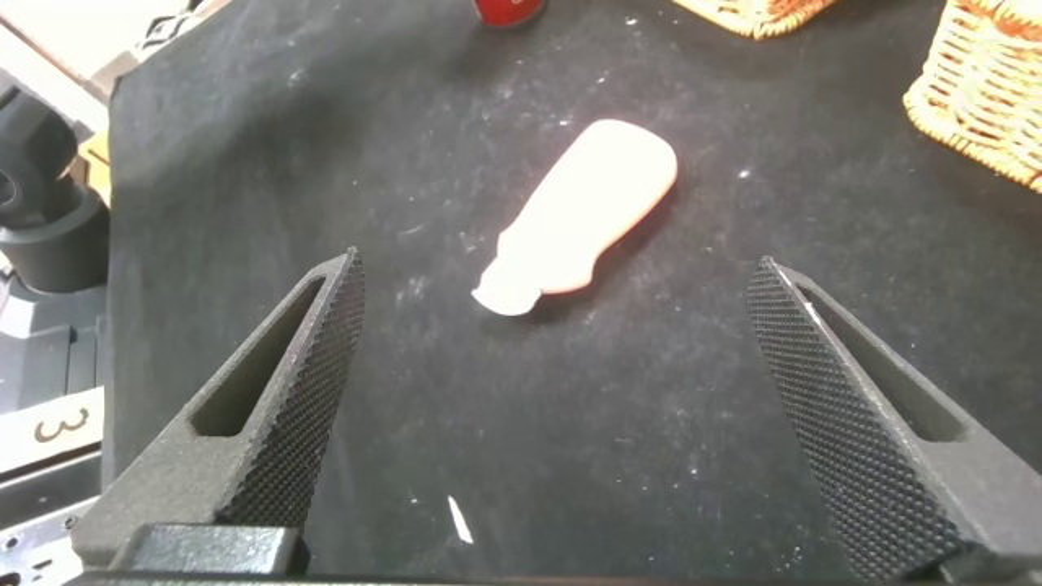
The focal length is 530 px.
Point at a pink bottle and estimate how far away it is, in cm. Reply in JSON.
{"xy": [595, 204], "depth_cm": 25.8}
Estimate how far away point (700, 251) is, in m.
0.250
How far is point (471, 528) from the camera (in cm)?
22.3
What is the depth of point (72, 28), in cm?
232.5
